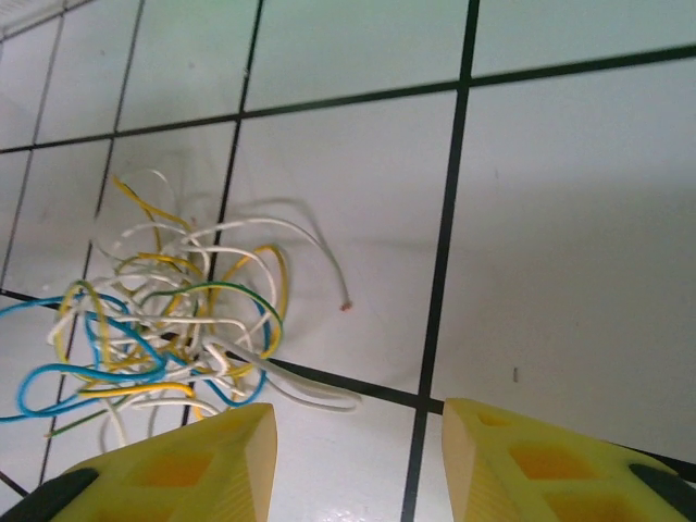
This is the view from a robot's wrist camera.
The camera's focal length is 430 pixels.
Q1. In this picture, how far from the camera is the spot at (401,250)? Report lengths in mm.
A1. 138 millimetres

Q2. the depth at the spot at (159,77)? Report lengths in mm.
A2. 226 millimetres

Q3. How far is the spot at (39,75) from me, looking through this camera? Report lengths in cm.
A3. 30.5 centimetres

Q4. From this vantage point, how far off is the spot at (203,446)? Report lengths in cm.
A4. 7.2 centimetres

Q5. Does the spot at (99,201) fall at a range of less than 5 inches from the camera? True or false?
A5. False

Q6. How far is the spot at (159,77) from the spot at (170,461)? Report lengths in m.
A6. 0.216 metres

